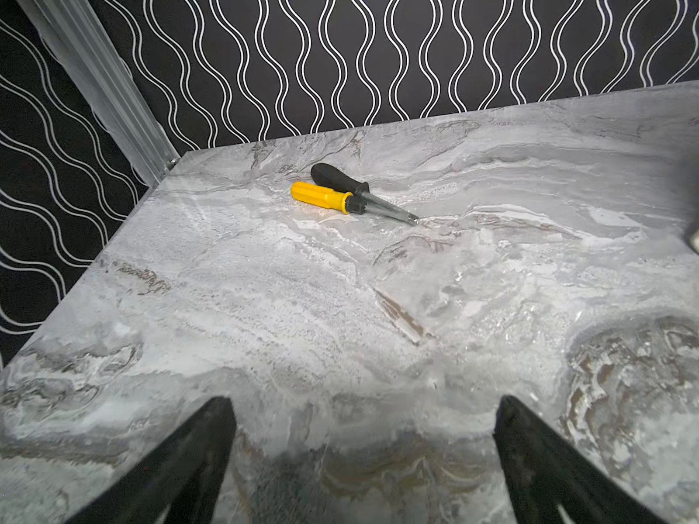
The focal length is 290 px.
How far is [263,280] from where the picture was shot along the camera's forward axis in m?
0.239

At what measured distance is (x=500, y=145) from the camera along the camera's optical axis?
0.311 meters

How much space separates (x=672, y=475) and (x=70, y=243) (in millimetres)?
511

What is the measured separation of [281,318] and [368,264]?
75mm

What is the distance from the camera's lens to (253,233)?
11.04 inches

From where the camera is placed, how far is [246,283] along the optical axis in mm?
240

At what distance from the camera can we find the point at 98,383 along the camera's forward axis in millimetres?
203

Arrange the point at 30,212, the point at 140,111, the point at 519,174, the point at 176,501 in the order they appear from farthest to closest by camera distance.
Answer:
1. the point at 140,111
2. the point at 30,212
3. the point at 519,174
4. the point at 176,501

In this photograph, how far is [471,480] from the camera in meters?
0.135

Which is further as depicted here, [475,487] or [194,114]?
[194,114]

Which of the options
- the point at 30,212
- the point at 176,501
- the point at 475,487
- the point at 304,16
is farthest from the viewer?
the point at 304,16

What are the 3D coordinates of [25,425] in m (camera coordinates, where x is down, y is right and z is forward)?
(0.093, -0.195, 0.193)

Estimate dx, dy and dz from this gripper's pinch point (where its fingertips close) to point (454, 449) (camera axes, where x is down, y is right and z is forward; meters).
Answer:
(0.039, 0.046, 0.046)

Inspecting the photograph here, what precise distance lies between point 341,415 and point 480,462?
0.071 meters

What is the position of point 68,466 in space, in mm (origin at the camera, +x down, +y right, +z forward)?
(104, -152, 173)

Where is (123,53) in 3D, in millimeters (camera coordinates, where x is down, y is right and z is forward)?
(-250, -287, 380)

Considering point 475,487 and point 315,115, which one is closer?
point 475,487

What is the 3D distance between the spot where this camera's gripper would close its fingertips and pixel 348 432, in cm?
7.0

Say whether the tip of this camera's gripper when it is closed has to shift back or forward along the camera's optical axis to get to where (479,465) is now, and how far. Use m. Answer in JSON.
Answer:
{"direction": "forward", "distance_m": 0.040}

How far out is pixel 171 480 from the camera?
0.073 meters

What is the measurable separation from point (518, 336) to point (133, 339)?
261 mm

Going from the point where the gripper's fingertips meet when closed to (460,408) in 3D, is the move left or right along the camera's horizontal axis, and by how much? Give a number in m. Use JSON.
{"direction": "right", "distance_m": 0.053}

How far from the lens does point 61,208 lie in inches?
13.31

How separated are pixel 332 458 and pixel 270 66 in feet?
1.371

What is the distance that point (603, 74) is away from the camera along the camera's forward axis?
1.154 ft

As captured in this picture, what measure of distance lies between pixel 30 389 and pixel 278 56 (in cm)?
38.8

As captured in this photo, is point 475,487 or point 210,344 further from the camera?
point 210,344
